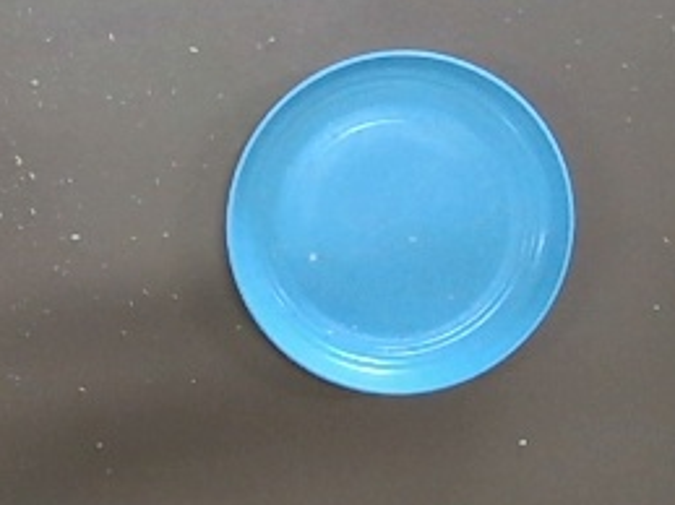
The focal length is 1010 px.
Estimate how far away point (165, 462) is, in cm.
60.7
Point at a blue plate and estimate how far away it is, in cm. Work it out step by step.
Location: (400, 199)
Opposite edges: (228, 222), (572, 222)
Apparent span = 572 - 228 = 344 px
Actual span ~ 19.6 cm
Distance = focal length * actual span / apparent span = 1010 * 19.6 / 344 = 57.5 cm
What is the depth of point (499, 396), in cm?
60.7
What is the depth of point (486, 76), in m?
0.57
